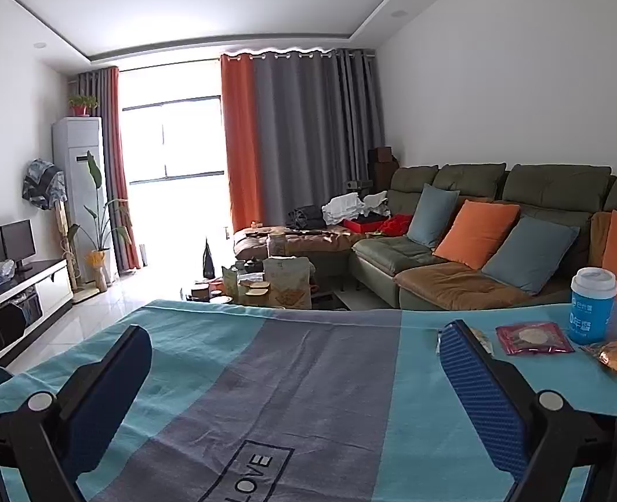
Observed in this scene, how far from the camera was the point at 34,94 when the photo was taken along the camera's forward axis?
2174 millimetres

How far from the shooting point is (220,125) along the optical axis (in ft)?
11.239

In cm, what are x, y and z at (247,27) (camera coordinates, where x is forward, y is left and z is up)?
(268.9, 53.4, 198.2)

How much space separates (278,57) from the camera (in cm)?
319.7

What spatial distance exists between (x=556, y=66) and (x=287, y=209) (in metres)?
2.775

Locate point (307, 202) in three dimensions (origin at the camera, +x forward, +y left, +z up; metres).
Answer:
(3.602, 0.008, 0.494)

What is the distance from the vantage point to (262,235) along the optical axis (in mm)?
2702

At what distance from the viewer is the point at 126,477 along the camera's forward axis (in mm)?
181

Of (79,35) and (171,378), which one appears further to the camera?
(79,35)

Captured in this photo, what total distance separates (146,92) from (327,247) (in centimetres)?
256.6

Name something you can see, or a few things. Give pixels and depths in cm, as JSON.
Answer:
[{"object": "green sofa", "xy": [557, 187], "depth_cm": 130.2}, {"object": "red wrapper", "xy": [533, 338], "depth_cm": 31.5}, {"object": "blue paper cup", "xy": [591, 306], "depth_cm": 27.3}]

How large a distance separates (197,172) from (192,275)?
3.632 ft

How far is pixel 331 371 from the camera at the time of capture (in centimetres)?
31.6

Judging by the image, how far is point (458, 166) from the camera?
212.2 cm

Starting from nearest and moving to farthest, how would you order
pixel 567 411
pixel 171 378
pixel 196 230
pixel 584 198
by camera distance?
pixel 567 411 → pixel 171 378 → pixel 584 198 → pixel 196 230

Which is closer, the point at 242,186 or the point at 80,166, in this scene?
the point at 80,166

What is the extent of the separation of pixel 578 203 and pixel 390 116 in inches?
96.75

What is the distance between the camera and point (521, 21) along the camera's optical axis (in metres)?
1.421
